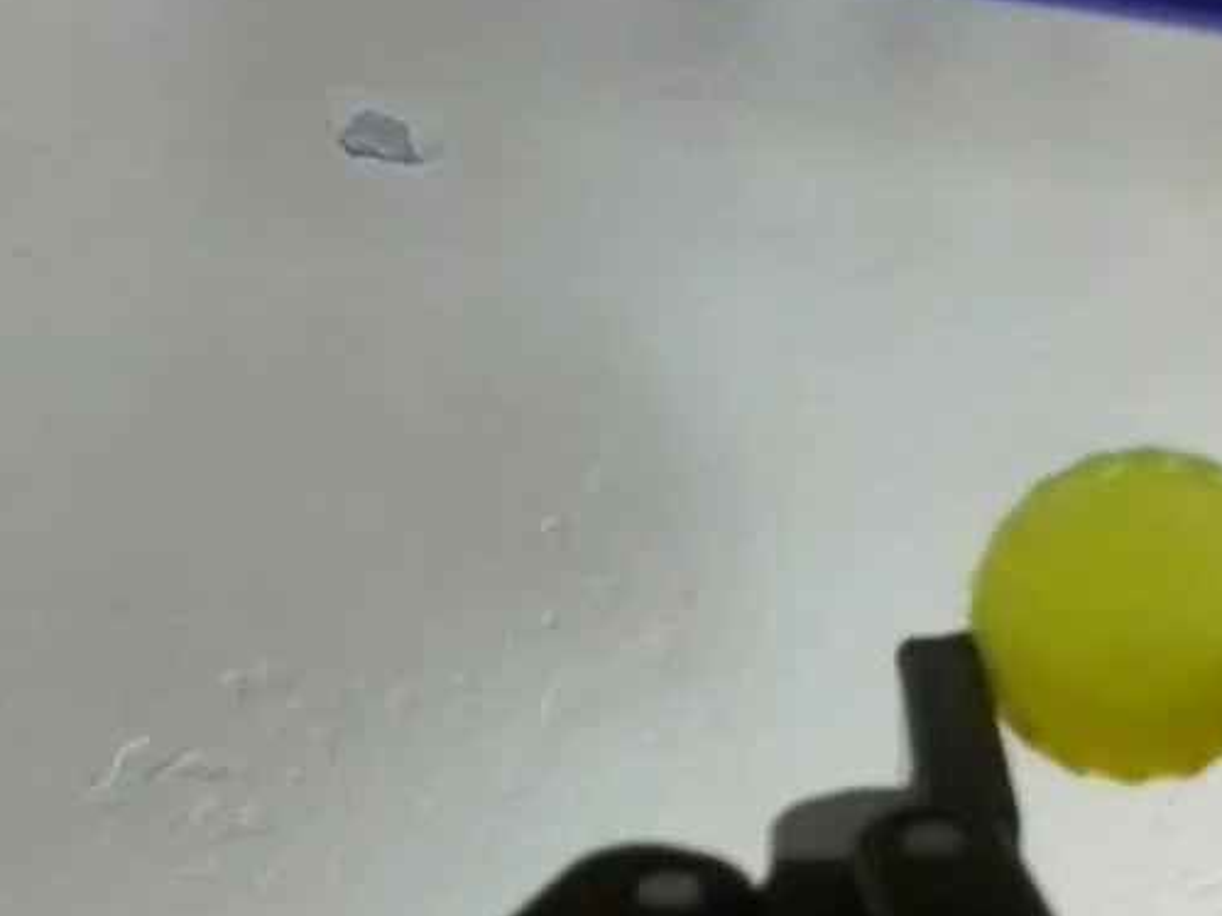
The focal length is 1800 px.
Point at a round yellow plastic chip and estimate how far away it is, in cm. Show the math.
Location: (1137, 593)
Opposite edges: (1087, 458), (1201, 766)
Size in the image = sqrt((1201 - 1087)^2 + (766 - 458)^2) = 328 px
Physical size: about 3.1 cm
Depth = focal length * physical size / size in the image = 1800 * 3.1 / 328 = 17.0 cm
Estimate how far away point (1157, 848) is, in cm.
35.0
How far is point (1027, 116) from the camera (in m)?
0.350
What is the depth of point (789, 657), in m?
0.325
